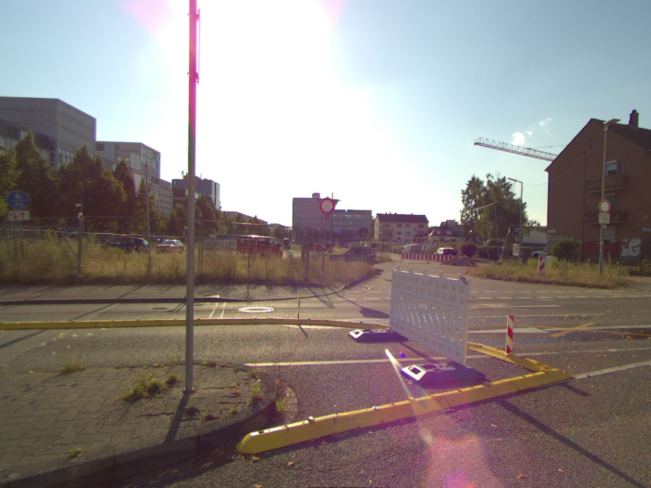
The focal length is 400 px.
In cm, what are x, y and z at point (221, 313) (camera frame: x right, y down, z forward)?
(-206, 133, 805)

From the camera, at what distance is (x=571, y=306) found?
999 centimetres

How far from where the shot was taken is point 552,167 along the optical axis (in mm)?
39568

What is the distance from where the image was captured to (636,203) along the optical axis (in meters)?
31.8

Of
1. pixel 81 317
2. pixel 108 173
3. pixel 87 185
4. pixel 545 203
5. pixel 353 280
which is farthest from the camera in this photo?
pixel 108 173

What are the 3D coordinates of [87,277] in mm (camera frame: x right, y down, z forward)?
(-7085, 972, 12422)

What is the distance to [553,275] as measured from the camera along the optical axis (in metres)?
17.8

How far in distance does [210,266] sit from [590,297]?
39.2ft

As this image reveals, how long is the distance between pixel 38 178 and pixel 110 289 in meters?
42.1

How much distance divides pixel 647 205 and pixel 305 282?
33400 millimetres

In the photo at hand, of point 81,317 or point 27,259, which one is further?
point 27,259

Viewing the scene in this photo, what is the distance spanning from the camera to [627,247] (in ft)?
106

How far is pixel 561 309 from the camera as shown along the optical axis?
30.8 ft

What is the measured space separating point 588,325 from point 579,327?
0.31 meters

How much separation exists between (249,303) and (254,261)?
410 centimetres

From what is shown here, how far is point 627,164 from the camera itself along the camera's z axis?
32018 millimetres

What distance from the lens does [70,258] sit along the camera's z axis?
13334 millimetres

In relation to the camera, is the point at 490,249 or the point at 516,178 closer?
the point at 516,178

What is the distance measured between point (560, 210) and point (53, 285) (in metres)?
41.3

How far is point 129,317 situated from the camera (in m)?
7.13

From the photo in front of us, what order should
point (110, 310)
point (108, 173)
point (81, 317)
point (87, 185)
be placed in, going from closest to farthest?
point (81, 317) < point (110, 310) < point (87, 185) < point (108, 173)

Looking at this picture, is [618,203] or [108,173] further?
[108,173]

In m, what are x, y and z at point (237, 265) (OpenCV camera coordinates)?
(-2.90, 0.68, 13.54)
